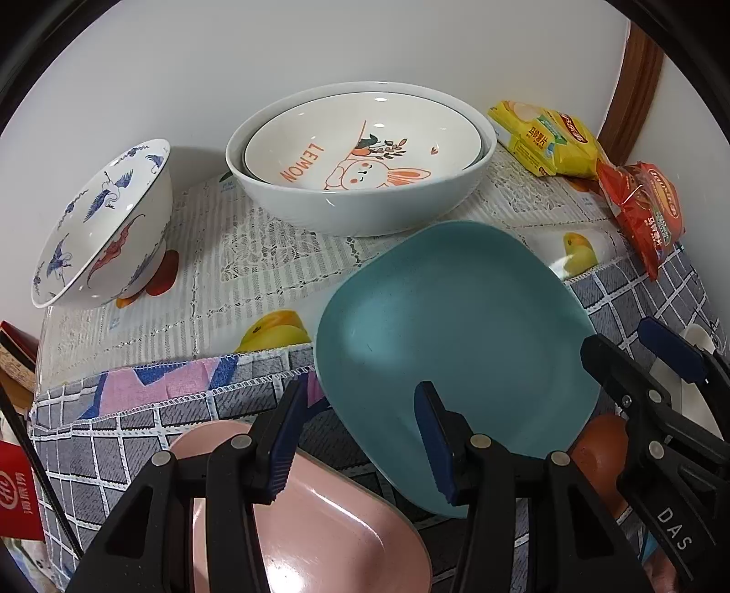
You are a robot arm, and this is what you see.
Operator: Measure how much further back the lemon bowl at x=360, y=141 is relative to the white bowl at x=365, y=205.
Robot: 10.4 cm
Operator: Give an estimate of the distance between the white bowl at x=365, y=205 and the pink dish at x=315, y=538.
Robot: 17.1 cm
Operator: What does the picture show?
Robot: A black gripper is above a cloth-covered surface holding bowls, a teal plate, a pink dish and two small snack packets.
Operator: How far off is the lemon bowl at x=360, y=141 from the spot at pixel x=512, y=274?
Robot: 19.1 cm
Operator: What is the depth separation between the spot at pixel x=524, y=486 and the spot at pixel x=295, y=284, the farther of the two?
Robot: 12.3 cm
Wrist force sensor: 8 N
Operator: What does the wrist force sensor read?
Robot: The wrist force sensor reads 8 N.
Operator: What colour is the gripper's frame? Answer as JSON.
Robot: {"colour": "black"}
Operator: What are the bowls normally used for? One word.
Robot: Eating
